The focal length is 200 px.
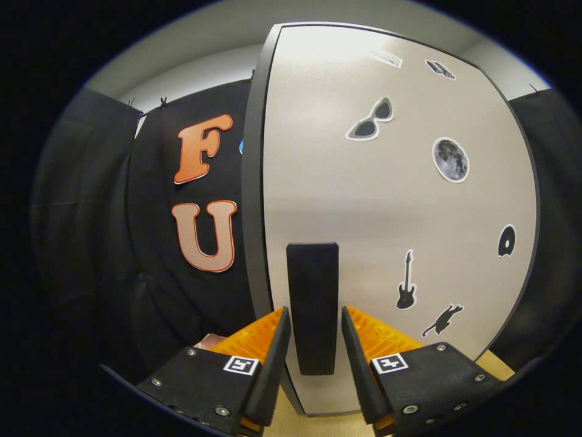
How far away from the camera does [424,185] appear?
126 millimetres

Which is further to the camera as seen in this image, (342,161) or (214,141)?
(214,141)

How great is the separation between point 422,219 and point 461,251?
0.06 m

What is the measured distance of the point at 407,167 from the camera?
12.8cm

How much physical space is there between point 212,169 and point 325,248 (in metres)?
0.66

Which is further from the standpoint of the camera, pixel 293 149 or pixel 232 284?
pixel 232 284

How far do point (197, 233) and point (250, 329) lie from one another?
0.61 metres

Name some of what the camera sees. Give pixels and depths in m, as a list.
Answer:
- shoe cabinet door (396,206): 0.130 m

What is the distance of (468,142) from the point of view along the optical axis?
0.387 ft

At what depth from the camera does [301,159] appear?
0.14 m

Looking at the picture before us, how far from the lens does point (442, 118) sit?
12.0 cm

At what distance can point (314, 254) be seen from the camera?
0.13m

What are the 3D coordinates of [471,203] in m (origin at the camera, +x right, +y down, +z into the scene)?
(0.158, -0.018, 0.122)

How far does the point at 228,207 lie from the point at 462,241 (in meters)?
0.62

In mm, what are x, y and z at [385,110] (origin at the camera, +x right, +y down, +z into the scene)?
(73, -103, 127)

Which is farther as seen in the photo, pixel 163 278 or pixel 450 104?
pixel 163 278

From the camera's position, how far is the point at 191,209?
64.5 cm

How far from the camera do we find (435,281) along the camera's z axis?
0.424 ft
